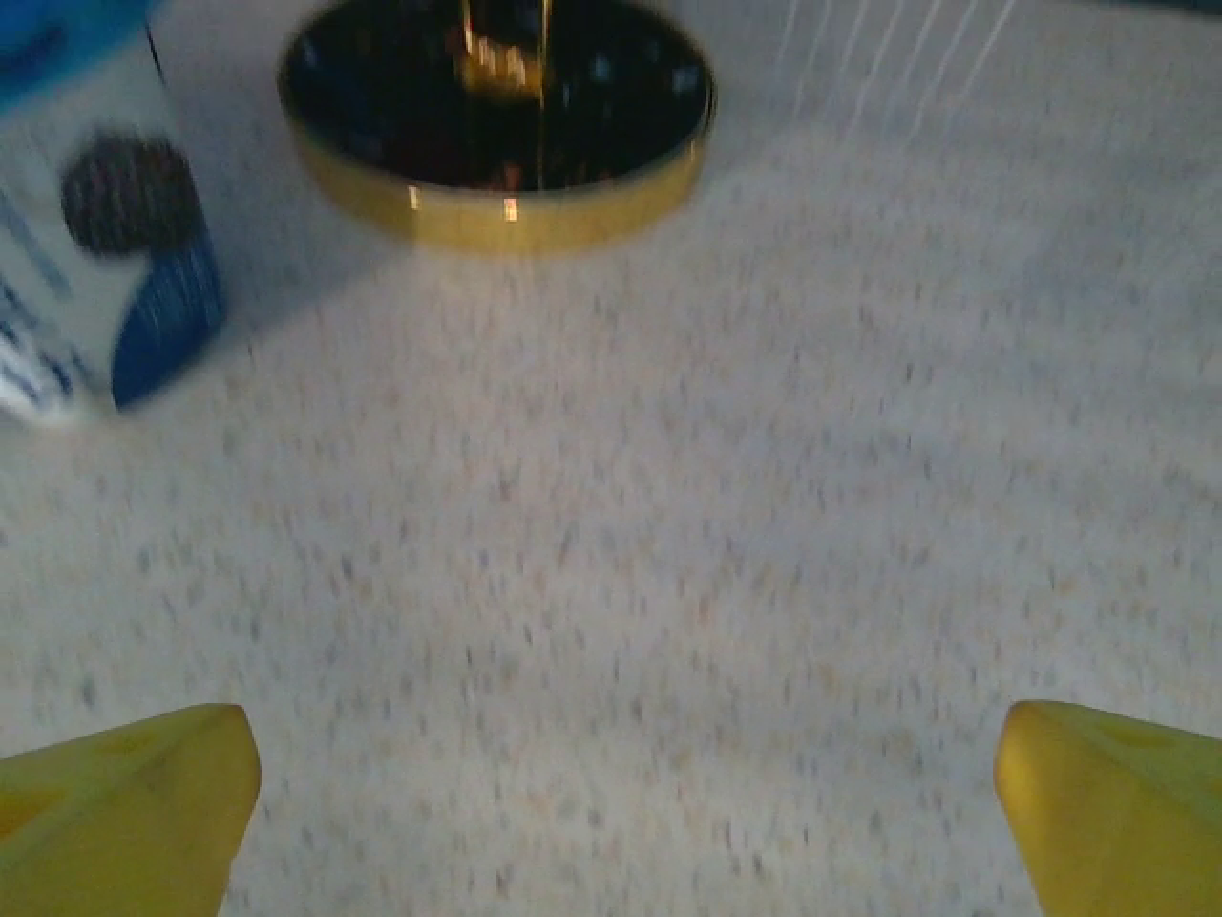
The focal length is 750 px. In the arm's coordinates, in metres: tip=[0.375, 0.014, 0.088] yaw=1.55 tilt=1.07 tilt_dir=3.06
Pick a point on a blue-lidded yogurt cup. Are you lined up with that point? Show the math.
Blue-lidded yogurt cup: at (111, 300)
Where the gripper would land if lowered straight down: (586, 839)
Error right in the picture: about -0.114 m
Error up in the picture: about 0.105 m
Picture right, in the arm's axes = (cos(yaw), sin(yaw)) = (cos(1.55), sin(1.55)) = (0.021, 1.000)
Picture up, in the arm's axes = (-sin(yaw), cos(yaw)) = (-1.000, 0.021)
Move = error right * picture right + error up * picture up = -0.114 * (0.021, 1.000) + 0.105 * (-1.000, 0.021) = (-0.107, -0.112) m
New position = tip + move = (0.375, 0.014) + (-0.107, -0.112) = (0.268, -0.098) m
Length of the move = sqrt((-0.107)^2 + (-0.112)^2) = 0.155 m
Lined up (within 0.02 m)? 0.155 >= 0.02, so no
